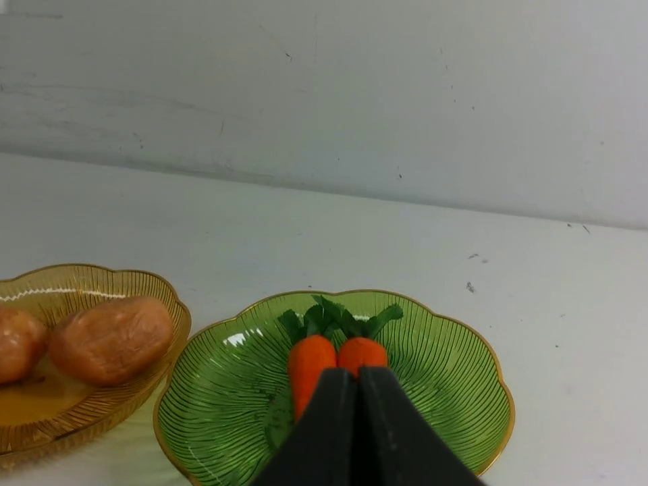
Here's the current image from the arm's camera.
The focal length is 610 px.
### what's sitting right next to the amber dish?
the green scalloped plate

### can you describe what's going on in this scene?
two scalloped dishes, one green and one amber, sit on a white surface in front of a plain white wall. the green one holds orange carrot-like items with leafy tops, and the amber one holds brownish, potato-like items. a dark gripper reaches in from the bottom over the green dish.

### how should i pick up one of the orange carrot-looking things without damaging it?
grip it gently around its orange body rather than pulling on the leafy green top.

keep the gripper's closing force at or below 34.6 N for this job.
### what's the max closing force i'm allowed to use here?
you can use up to 34.6 N of closing force.

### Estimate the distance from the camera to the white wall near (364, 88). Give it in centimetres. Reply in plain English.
Depth: 79.7 cm.

